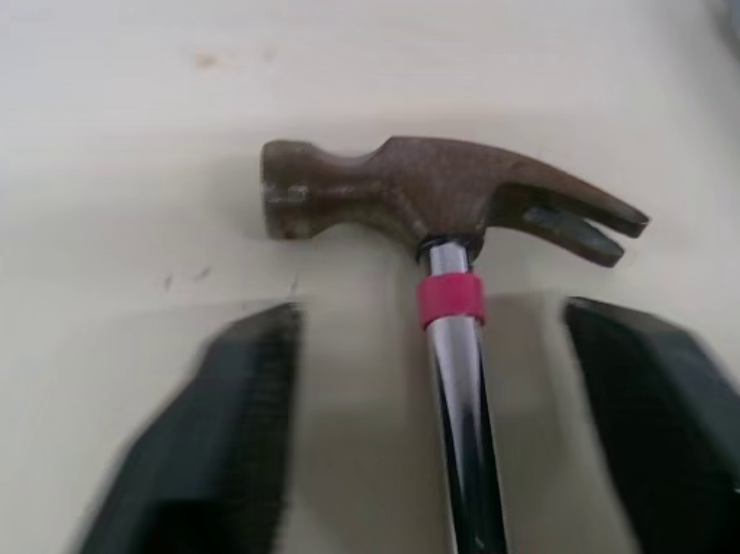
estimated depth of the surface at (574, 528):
0.086 m.
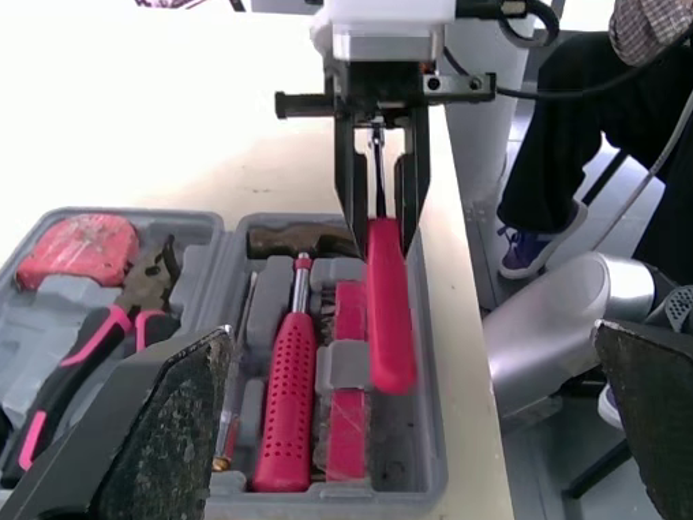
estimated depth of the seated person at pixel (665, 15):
0.851 m.
